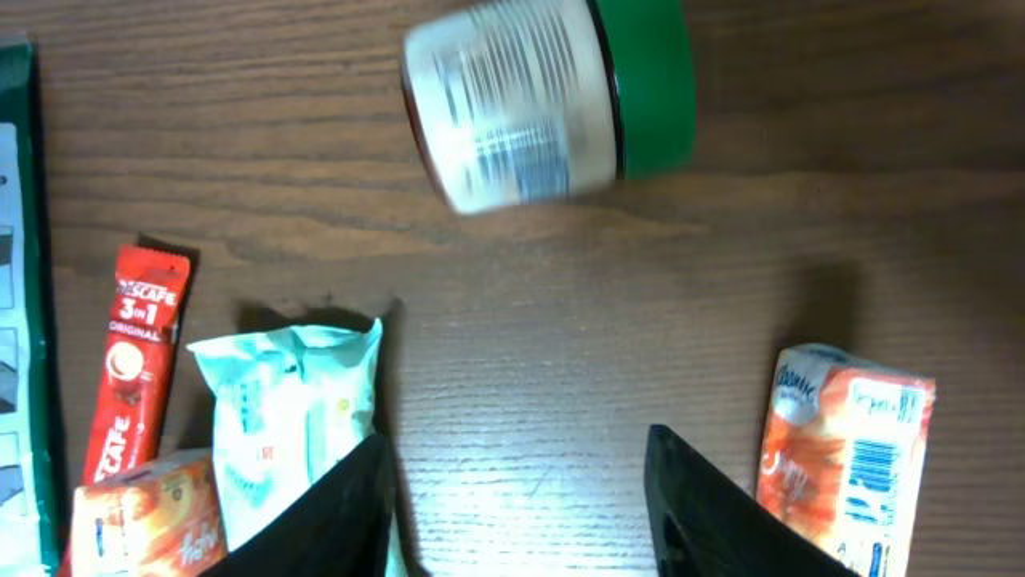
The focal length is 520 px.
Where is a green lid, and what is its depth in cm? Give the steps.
Position in the image: (649, 130)
Endpoints: (619, 88), (692, 76)
Apparent size = √((692 - 619)² + (88 - 76)²) = 74 px
True size ≈ 2.2 cm
Distance from the camera = focal length · true size / apparent size = 520 · 2.2 / 74 = 15.5 cm
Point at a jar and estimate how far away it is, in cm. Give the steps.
Position in the image: (550, 80)
Endpoints: (411, 120), (693, 71)
Apparent size = √((693 - 411)² + (120 - 71)²) = 286 px
True size ≈ 8.5 cm
Distance from the camera = focal length · true size / apparent size = 520 · 8.5 / 286 = 15.5 cm
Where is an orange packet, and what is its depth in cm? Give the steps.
Position in the image: (852, 406)
Endpoints: (762, 446), (922, 473)
Apparent size = √((922 - 762)² + (473 - 446)²) = 162 px
True size ≈ 5.1 cm
Distance from the camera = focal length · true size / apparent size = 520 · 5.1 / 162 = 16.4 cm
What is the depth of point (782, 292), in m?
0.203
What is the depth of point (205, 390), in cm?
23.6
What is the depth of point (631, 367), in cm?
21.1
